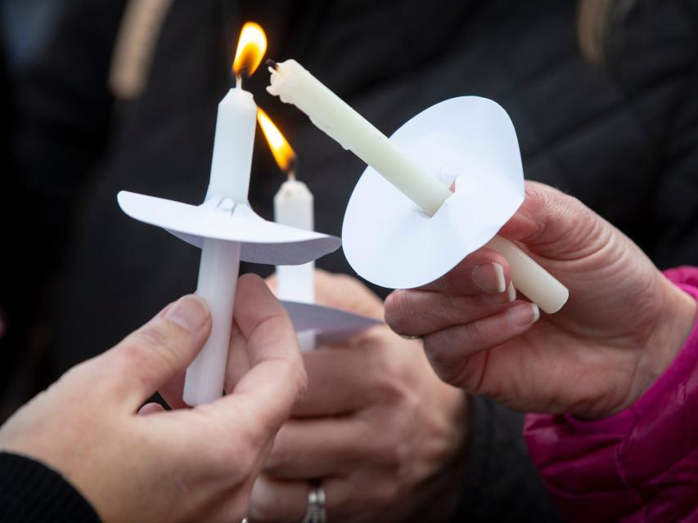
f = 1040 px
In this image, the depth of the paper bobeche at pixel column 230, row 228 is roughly 330 mm.
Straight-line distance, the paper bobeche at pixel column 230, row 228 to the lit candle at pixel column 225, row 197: 25 mm.
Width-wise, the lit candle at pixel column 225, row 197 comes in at 12 mm.
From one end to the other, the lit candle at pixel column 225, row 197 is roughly 132 mm.
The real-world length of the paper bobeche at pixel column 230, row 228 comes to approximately 72 mm.
